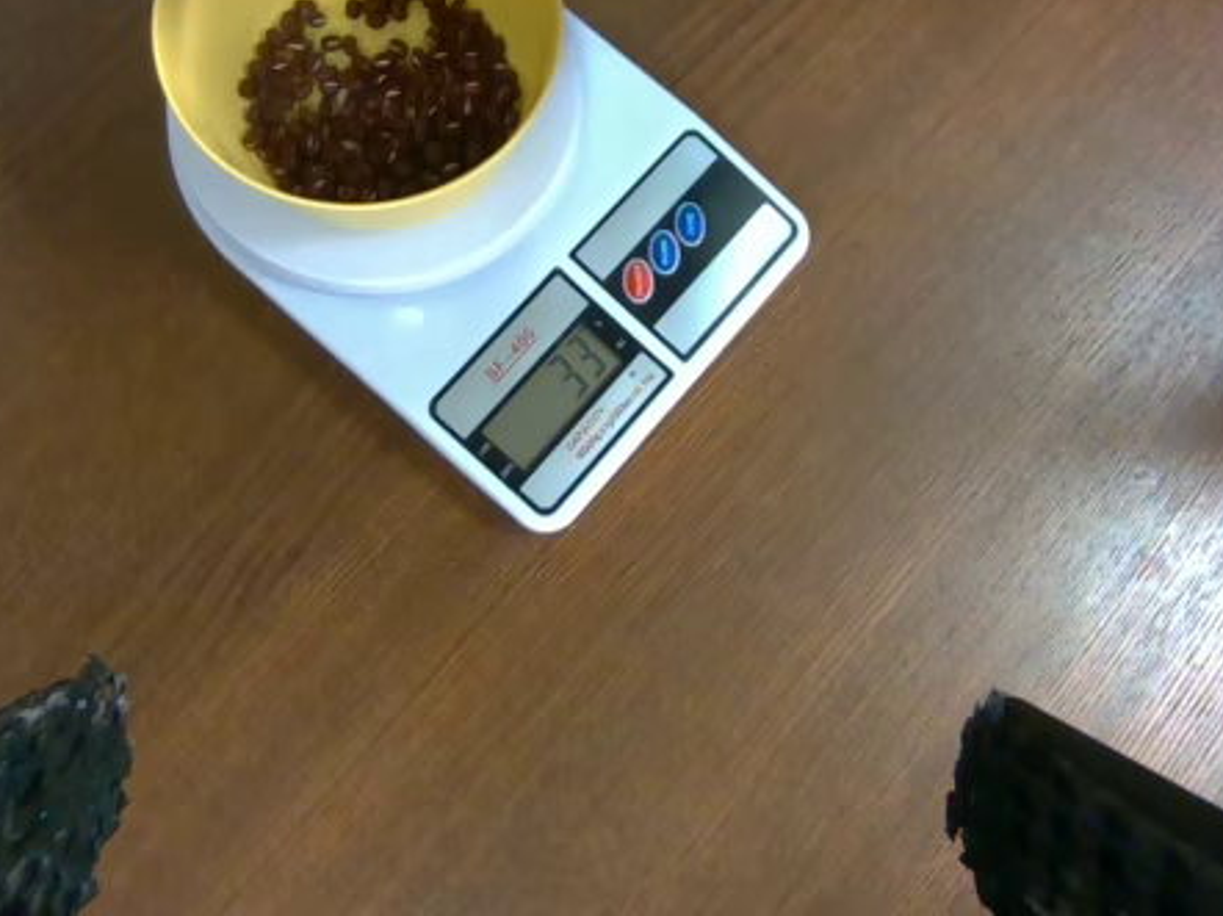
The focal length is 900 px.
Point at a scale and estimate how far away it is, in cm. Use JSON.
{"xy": [535, 316], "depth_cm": 31.1}
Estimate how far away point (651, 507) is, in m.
0.321
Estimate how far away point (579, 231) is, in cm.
31.7
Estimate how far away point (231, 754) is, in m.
0.298
